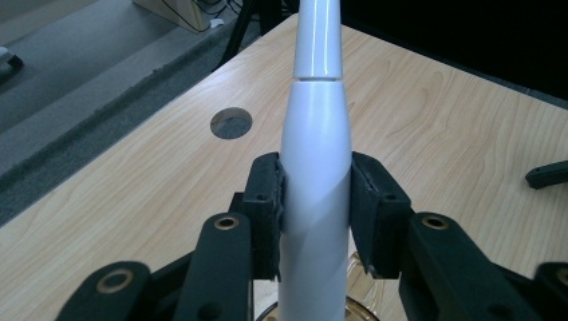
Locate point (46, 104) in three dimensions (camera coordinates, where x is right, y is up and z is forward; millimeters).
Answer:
(-1005, 236, 1217)

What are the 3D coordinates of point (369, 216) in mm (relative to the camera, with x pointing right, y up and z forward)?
(23, -15, 80)

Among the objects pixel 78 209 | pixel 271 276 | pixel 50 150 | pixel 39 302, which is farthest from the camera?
pixel 50 150

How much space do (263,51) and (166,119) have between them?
0.550 ft

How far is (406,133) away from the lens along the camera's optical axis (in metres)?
0.32

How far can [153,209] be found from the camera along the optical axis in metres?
0.28

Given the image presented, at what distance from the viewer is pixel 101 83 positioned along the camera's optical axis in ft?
4.19

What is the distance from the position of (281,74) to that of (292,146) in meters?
0.31

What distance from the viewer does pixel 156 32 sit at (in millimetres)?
1476

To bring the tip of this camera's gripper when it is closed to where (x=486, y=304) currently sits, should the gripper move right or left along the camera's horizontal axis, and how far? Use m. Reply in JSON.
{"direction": "right", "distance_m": 0.024}

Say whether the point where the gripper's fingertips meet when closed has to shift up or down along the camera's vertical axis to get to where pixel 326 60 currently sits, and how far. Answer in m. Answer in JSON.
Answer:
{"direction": "up", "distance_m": 0.039}

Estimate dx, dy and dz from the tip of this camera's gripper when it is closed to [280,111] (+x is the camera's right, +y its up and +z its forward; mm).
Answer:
(-14, 66, 234)

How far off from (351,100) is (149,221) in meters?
0.26

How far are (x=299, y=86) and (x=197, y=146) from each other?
25.1 centimetres

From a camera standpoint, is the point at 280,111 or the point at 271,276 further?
the point at 280,111

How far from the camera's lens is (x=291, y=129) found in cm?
9.3

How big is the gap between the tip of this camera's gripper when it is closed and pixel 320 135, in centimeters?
2.9

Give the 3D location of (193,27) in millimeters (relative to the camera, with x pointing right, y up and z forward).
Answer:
(-452, 665, 1441)

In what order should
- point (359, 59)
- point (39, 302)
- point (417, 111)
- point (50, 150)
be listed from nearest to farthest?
point (39, 302) < point (417, 111) < point (359, 59) < point (50, 150)

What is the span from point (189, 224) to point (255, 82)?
200 mm

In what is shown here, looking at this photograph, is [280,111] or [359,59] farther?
[359,59]

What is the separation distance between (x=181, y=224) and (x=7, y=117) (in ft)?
4.61

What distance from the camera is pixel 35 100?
1.23 metres

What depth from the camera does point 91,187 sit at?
29.7cm

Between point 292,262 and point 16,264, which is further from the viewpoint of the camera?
point 16,264

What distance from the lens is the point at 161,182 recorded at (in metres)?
0.30

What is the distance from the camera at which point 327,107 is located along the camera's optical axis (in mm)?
89
